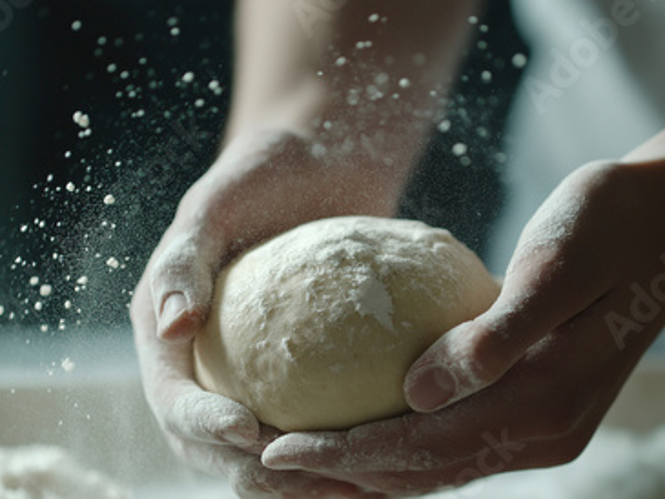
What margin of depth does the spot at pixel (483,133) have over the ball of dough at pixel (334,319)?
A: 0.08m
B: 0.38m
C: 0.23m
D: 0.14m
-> A
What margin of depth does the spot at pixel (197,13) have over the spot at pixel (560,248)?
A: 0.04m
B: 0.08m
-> B
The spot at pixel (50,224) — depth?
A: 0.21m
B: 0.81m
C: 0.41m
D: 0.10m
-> C
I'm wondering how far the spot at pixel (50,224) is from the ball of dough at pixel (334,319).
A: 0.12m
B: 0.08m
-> A
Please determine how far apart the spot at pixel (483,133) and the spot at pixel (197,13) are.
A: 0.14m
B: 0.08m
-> A
